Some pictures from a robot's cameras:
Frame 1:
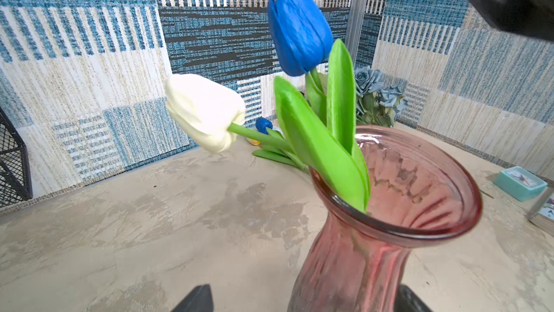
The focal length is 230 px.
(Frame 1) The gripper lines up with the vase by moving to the right.
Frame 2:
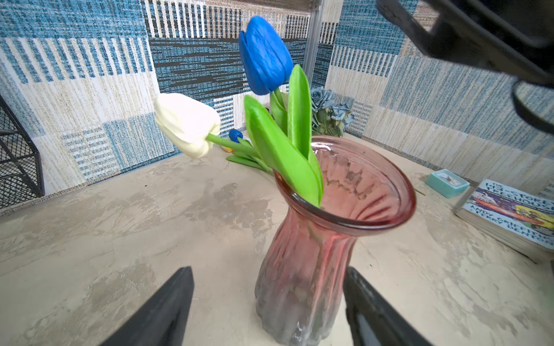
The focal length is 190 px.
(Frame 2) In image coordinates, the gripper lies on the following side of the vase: left.
